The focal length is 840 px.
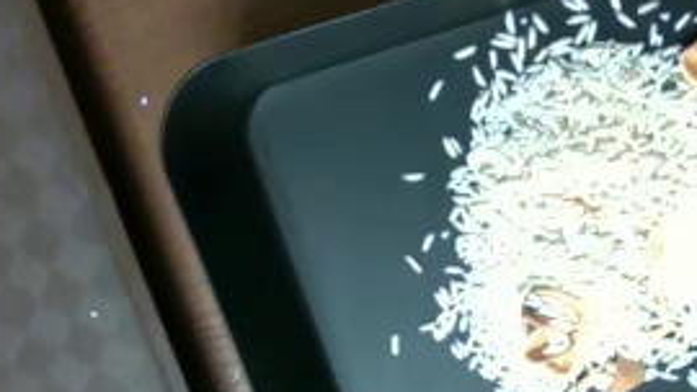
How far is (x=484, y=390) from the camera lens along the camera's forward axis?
261 millimetres

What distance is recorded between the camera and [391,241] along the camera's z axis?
10.18 inches

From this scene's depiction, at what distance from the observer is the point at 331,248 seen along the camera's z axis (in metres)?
0.263

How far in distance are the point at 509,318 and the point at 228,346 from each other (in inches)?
3.62

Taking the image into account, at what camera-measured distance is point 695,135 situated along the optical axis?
0.764 ft

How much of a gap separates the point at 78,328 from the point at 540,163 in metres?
0.157

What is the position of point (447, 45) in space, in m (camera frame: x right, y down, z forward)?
(0.030, -0.044, 0.246)

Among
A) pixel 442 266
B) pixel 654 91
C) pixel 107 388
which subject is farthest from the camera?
pixel 107 388

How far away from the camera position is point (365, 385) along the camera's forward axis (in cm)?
26.9

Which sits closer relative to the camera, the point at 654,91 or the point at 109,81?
the point at 654,91

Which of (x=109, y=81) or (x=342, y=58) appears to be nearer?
(x=342, y=58)

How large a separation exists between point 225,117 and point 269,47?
0.118 feet

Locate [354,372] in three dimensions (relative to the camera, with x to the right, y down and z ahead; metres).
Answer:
(0.003, 0.057, 0.269)

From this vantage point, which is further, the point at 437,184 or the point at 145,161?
the point at 145,161

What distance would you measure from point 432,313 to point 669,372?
0.253ft

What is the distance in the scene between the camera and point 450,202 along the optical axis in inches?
9.95

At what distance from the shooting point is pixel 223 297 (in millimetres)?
231

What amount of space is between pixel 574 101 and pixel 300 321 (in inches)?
4.23

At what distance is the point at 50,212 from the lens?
0.916 ft

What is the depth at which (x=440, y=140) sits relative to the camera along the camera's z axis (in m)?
0.251

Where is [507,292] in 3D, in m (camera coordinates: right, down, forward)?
(0.049, 0.030, 0.253)

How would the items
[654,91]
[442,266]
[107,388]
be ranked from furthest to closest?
[107,388] > [442,266] > [654,91]

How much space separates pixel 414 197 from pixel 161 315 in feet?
0.302
